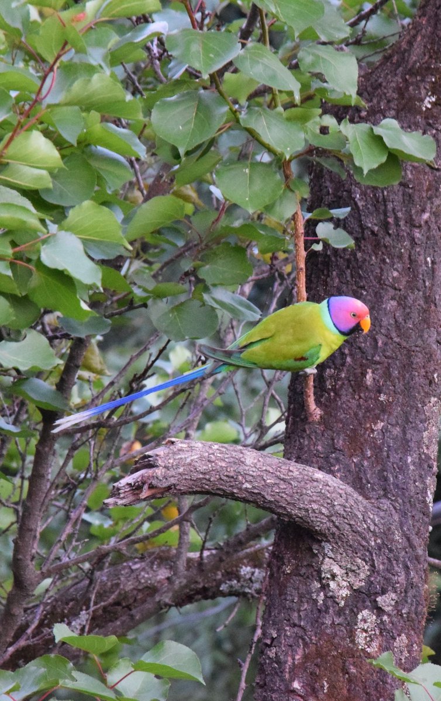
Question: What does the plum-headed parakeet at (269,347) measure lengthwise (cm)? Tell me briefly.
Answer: Looks like 39 cm.

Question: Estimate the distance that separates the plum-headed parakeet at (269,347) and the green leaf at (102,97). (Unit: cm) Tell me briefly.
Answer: Estimated: 41 cm.

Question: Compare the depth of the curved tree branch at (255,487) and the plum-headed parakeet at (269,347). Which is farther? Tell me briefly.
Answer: Farther: the plum-headed parakeet

